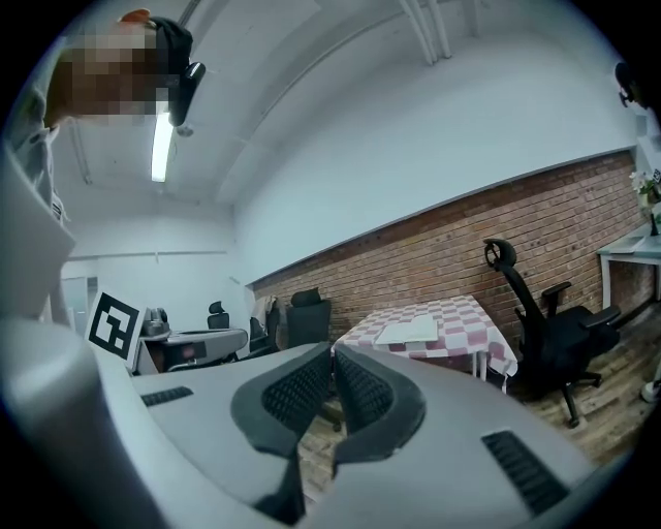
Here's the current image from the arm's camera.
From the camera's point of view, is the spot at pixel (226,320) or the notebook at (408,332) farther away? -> the spot at pixel (226,320)
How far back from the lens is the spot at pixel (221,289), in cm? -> 242 cm
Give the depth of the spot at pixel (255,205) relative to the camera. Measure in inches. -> 90 in
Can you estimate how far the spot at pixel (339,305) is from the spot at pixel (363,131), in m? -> 1.71 m
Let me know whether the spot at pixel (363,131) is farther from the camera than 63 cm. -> yes
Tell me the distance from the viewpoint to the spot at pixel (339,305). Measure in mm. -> 1591 mm
